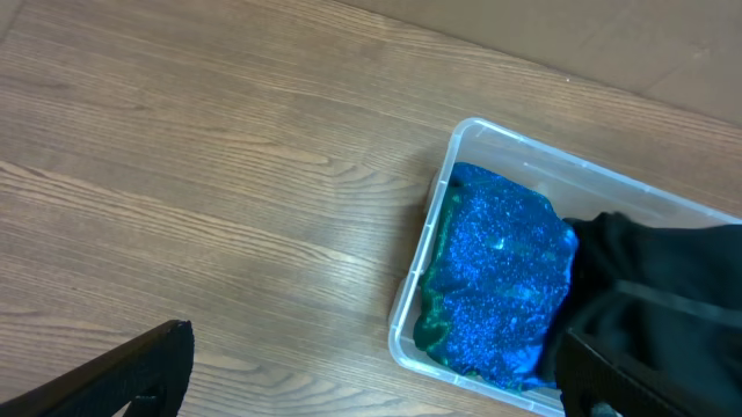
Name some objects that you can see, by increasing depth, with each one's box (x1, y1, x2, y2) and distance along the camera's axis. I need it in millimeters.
1. black cloth: [537, 213, 742, 414], 351 mm
2. blue glittery fabric: [414, 163, 577, 390], 387 mm
3. clear plastic bin: [388, 118, 742, 416], 467 mm

